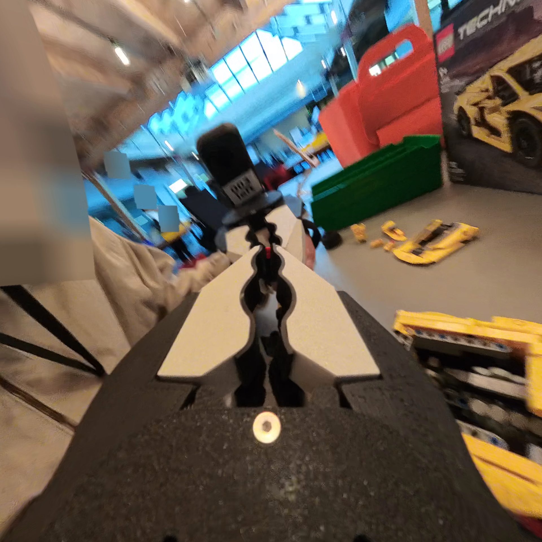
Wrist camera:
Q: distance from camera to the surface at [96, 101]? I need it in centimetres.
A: 409.1 cm
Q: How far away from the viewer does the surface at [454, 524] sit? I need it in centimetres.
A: 3.8 cm
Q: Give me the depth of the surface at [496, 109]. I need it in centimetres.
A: 32.8 cm
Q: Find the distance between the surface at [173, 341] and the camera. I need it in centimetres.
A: 7.4 cm
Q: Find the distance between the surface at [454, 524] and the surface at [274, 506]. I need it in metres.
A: 0.030 m
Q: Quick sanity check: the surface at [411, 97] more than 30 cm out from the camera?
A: yep
